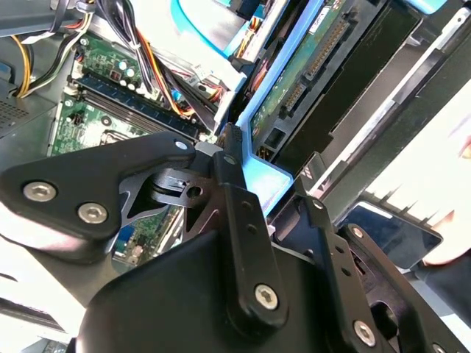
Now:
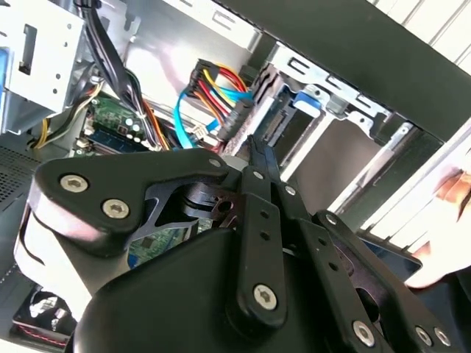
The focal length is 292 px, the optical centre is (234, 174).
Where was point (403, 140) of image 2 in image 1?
[458, 33]
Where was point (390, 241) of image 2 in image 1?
[408, 212]
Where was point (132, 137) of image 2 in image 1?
[126, 84]
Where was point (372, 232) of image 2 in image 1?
[388, 201]
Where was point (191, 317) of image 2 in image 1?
on the gripper
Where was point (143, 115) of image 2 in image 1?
[137, 45]
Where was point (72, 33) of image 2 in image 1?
out of view
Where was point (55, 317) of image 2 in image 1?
hidden
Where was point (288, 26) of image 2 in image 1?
out of view
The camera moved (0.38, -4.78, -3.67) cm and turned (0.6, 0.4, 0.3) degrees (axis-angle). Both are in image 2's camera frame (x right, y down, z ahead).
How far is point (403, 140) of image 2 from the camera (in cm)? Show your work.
Same point in image 1: (458, 33)
Lens distortion: small
Corrected for the turn = (458, 33) rotated by (-0.6, -0.4, -0.3) degrees = (453, 36)
Disparity in y = 36 - 140 = -104 px
Pixels from centre = 36 - 174 = -138 px
Depth = (focal length * move down - pixels from centre * move ahead) / disparity = (292 * (-4.78) - (-138) * (-3.67)) / (-104) = (-1395.76 - 506.46) / (-104) = -1902.22 / (-104) = 18.3 cm
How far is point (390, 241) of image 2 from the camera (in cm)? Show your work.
Same point in image 1: (408, 212)
Lens distortion: small
Corrected for the turn = (408, 212) rotated by (-0.6, -0.4, -0.3) degrees = (406, 214)
Disparity in y = 214 - 241 = -27 px
Pixels from centre = 214 - 174 = 40 px
Depth = (focal length * move down - pixels from centre * move ahead) / disparity = (292 * (-4.78) - 40 * (-3.67)) / (-27) = (-1395.76 - (-146.8)) / (-27) = -1248.96 / (-27) = 46.3 cm
